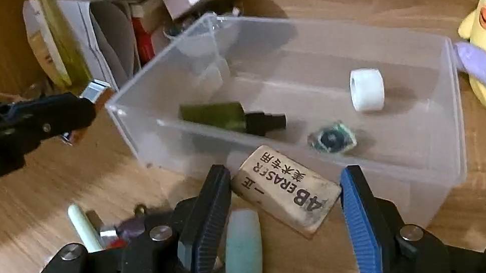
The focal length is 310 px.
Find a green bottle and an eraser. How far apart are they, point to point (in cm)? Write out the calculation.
Green bottle: pixel (218, 117), depth ≈ 24.3 cm
Eraser: pixel (286, 188), depth ≈ 11.5 cm
Gap in the image plane ≈ 5.6 cm
Depth gap = 24.3 − 11.5 = 12.8 cm
Total distance = √(gap in the image plane² + depth gap²) = √(5.6² + 12.8²) = 14.0 cm
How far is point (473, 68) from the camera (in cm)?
22.3
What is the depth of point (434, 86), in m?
0.28
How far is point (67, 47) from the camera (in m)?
0.35
